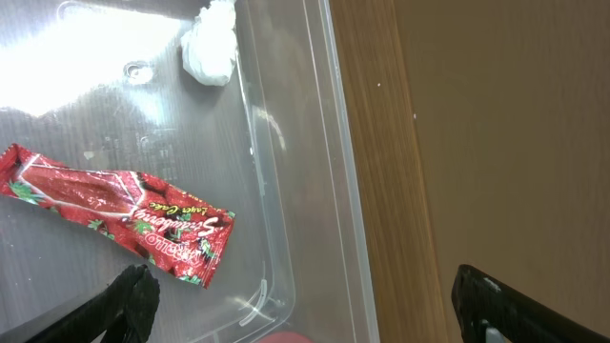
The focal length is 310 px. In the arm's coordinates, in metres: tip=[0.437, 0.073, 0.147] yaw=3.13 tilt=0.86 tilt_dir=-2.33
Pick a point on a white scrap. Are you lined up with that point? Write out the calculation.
White scrap: pixel (208, 42)
Spot straight below the gripper: (171, 244)
Gap right in the picture: about 0.013 m
Gap up in the picture: about 0.144 m
Picture right, in the arm's axes = (cos(yaw), sin(yaw)) = (cos(3.13), sin(3.13)) = (-1.000, 0.012)
Picture up, in the arm's axes = (-sin(yaw), cos(yaw)) = (-0.012, -1.000)
Move = gap right * picture right + gap up * picture up = 0.013 * (-1.000, 0.012) + 0.144 * (-0.012, -1.000) = (-0.015, -0.144) m
Goal = tip + move = (0.437, 0.073) + (-0.015, -0.144) = (0.422, -0.071) m
Distance to move = sqrt((-0.015)^2 + (-0.144)^2) = 0.145 m
Lined up (within 0.02 m)? 0.145 >= 0.02, so no
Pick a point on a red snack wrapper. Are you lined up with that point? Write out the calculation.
Red snack wrapper: pixel (124, 203)
Spot straight below the gripper: (171, 244)
Gap right in the picture: about -0.030 m
Gap up in the picture: about 0.026 m
Picture right, in the arm's axes = (cos(yaw), sin(yaw)) = (cos(3.13), sin(3.13)) = (-1.000, 0.012)
Picture up, in the arm's axes = (-sin(yaw), cos(yaw)) = (-0.012, -1.000)
Move = gap right * picture right + gap up * picture up = -0.030 * (-1.000, 0.012) + 0.026 * (-0.012, -1.000) = (0.030, -0.026) m
Goal = tip + move = (0.437, 0.073) + (0.030, -0.026) = (0.467, 0.047) m
Distance to move = sqrt(0.030^2 + (-0.026)^2) = 0.040 m
Lined up (within 0.02 m)? 0.040 >= 0.02, so no
